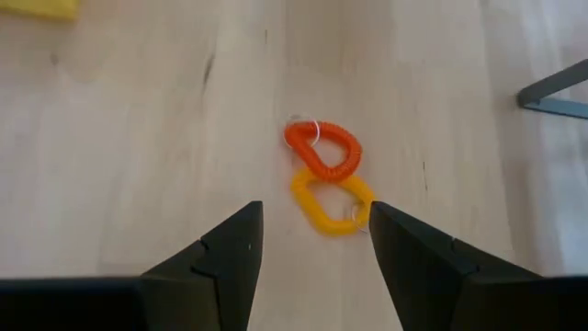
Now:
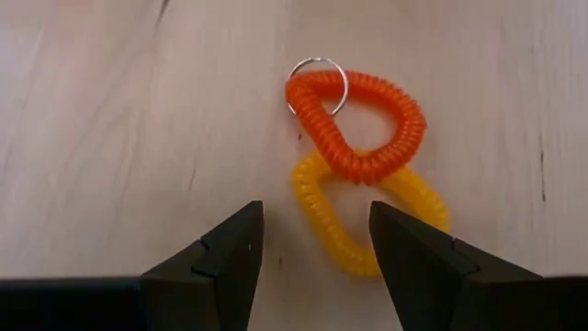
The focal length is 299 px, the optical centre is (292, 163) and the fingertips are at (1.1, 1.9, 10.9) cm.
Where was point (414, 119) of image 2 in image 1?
[356, 148]
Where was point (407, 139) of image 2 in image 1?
[353, 158]
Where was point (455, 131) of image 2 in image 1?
[378, 153]
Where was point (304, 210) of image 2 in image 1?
[299, 201]
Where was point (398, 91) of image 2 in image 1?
[346, 132]
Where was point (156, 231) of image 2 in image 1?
[213, 218]
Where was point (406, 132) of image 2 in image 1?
[352, 155]
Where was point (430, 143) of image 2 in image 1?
[365, 161]
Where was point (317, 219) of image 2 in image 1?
[307, 206]
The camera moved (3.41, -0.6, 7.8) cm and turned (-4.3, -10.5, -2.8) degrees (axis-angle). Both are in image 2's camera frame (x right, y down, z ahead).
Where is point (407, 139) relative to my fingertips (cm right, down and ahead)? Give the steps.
Match in image 1: (353, 158)
Lens distortion: small
Without the rotation = (353, 158) rotated by (4.3, 10.5, 2.8) degrees = (414, 139)
Shift in x = 414 - 407 = 7 px, too small to triangulate
Estimated depth: about 11.1 cm
Right of the camera = (x - centre x) * depth / focal length = (407 - 292) * 11.1 / 299 = 4.3 cm
Down from the camera = (y - centre y) * depth / focal length = (139 - 163) * 11.1 / 299 = -0.9 cm
Offset = (right, down, depth) - fingertips = (4.3, -0.9, 11.1) - (1.1, 1.9, 10.9) = (3.2, -2.8, 0.2) cm
Would closing now pinch that exact spot? no
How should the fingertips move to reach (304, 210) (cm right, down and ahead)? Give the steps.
Match in image 1: (299, 201)
Lens distortion: small
Without the rotation = (299, 201) rotated by (4.3, 10.5, 2.8) degrees = (353, 181)
Shift in x = 353 - 304 = 49 px
Pixels from centre = 353 - 292 = 61 px
Depth = (focal length * move right - pixels from centre * move ahead) / shift = (299 * 3.41 - 61 * 7.8) / 49 = (1019.59 - 475.8) / 49 = 543.79 / 49 = 11.1 cm
Right of the camera = (x - centre x) * depth / focal length = (304 - 292) * 11.1 / 299 = 0.4 cm
Down from the camera = (y - centre y) * depth / focal length = (210 - 163) * 11.1 / 299 = 1.7 cm
Offset = (right, down, depth) - fingertips = (0.4, 1.7, 11.1) - (1.1, 1.9, 10.9) = (-0.7, -0.2, 0.2) cm
Would closing now pinch that exact spot? yes
